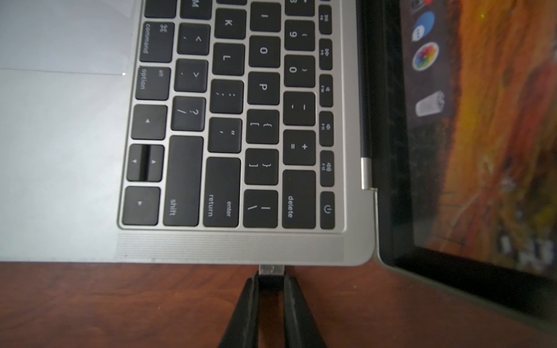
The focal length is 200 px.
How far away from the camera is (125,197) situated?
91 millimetres

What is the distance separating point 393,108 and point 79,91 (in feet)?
0.48

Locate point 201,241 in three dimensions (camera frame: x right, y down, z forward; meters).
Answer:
(-0.032, 0.031, 0.092)

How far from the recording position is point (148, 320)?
97mm

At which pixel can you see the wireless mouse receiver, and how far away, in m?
[271, 277], 0.094 m

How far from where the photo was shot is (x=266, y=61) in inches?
3.91

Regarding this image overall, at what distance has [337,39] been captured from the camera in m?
0.10

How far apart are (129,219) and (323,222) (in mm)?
91

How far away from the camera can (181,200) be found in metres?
0.09

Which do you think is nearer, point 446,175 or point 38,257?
point 446,175

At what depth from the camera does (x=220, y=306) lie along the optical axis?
98 millimetres

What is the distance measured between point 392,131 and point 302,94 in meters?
0.04

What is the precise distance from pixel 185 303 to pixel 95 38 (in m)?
0.13

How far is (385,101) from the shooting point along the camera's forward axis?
89 millimetres

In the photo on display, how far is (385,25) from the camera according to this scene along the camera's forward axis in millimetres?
90

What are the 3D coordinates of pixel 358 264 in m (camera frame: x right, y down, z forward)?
(0.045, 0.043, 0.096)
